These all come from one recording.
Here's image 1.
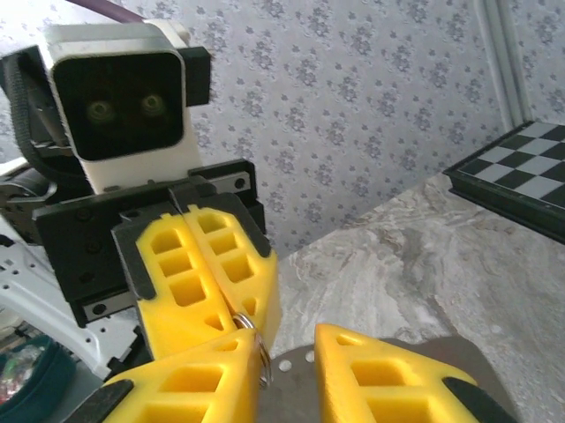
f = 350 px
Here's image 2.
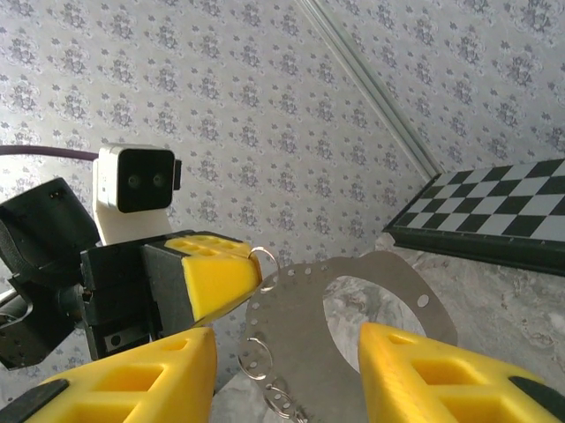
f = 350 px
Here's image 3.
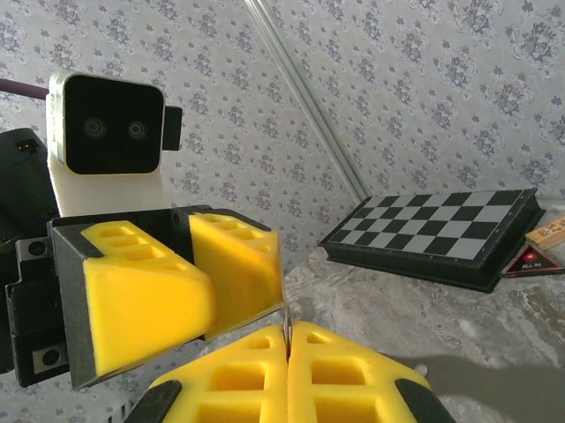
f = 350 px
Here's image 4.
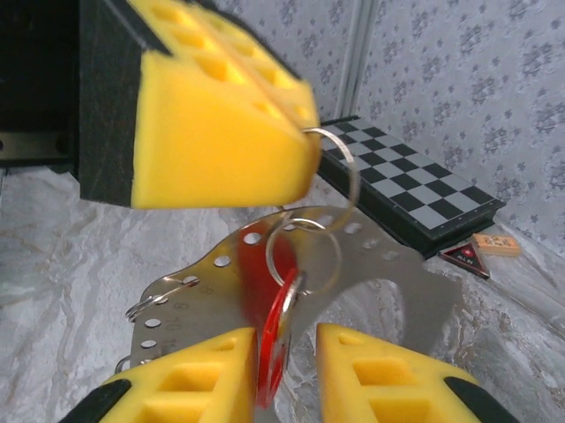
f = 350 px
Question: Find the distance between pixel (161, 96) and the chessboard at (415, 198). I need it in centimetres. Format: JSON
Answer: {"estimate_cm": 51.2}

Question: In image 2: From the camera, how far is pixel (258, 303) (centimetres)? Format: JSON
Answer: {"estimate_cm": 14.8}

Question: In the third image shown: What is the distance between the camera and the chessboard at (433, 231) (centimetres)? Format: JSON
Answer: {"estimate_cm": 55.2}

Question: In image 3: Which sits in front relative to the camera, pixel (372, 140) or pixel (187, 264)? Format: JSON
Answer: {"estimate": "pixel (187, 264)"}

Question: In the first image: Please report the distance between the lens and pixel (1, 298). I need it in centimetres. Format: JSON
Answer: {"estimate_cm": 38.4}

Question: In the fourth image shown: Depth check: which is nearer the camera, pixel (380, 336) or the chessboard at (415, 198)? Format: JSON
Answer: {"estimate": "pixel (380, 336)"}

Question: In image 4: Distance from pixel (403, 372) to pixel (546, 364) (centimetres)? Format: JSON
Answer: {"estimate_cm": 42.1}

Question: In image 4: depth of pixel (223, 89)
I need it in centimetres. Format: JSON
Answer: {"estimate_cm": 7.1}

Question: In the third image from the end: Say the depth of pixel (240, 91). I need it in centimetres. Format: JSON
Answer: {"estimate_cm": 74.8}

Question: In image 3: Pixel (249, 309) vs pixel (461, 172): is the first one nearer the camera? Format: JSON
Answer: {"estimate": true}

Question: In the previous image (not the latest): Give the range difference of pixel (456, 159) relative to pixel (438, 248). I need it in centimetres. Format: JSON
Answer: {"estimate_cm": 13.6}

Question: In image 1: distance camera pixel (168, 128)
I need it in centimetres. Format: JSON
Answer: {"estimate_cm": 14.3}

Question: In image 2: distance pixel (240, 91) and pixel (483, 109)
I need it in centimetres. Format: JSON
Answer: {"estimate_cm": 48.0}

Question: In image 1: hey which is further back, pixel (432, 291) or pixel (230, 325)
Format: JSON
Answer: {"estimate": "pixel (432, 291)"}

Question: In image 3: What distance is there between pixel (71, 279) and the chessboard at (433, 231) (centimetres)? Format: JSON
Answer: {"estimate_cm": 54.0}

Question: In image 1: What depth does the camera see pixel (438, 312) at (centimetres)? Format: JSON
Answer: {"estimate_cm": 42.9}

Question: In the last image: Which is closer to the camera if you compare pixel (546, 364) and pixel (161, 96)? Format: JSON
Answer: {"estimate": "pixel (161, 96)"}

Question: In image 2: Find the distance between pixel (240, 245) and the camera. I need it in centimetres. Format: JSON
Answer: {"estimate_cm": 21.5}

